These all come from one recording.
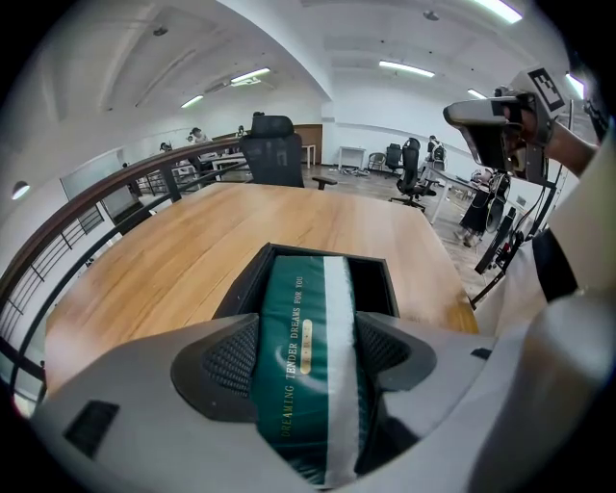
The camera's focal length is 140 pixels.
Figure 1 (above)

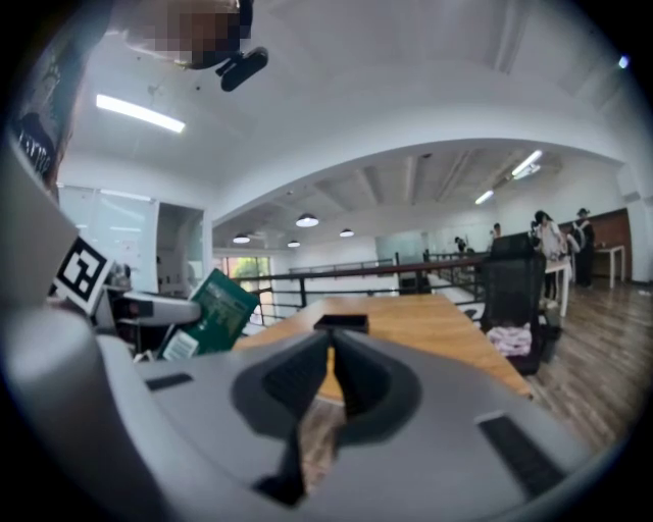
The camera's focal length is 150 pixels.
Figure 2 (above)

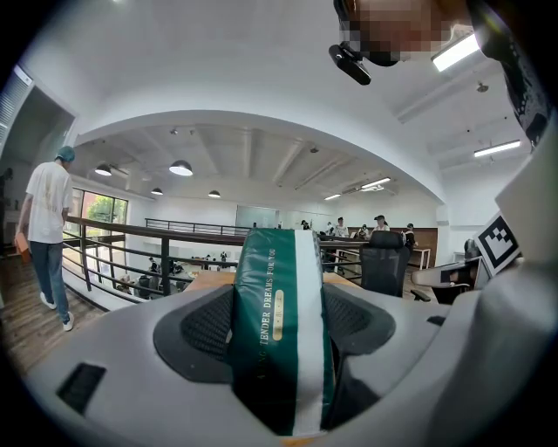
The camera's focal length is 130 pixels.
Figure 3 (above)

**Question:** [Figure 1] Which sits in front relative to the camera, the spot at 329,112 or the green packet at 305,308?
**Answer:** the green packet at 305,308

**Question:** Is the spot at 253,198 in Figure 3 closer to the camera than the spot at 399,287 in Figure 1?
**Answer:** nope

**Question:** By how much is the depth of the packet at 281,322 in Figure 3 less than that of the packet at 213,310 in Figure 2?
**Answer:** 9.9 cm

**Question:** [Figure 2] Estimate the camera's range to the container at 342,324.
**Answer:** 64.0 cm

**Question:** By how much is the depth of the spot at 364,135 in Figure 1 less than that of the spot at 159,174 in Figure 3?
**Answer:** 107.2 cm

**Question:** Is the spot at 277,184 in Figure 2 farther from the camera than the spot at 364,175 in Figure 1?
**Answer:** nope

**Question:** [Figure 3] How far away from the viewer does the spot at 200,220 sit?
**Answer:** 563.6 cm

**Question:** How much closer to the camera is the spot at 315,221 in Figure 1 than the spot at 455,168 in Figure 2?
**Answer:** 301.6 cm

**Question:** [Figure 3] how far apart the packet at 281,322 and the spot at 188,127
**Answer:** 429.1 cm

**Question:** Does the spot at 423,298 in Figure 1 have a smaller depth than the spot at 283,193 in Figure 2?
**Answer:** yep

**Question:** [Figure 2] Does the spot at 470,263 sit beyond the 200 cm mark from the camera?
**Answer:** nope

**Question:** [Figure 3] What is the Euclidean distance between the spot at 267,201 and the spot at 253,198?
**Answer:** 69.8 cm

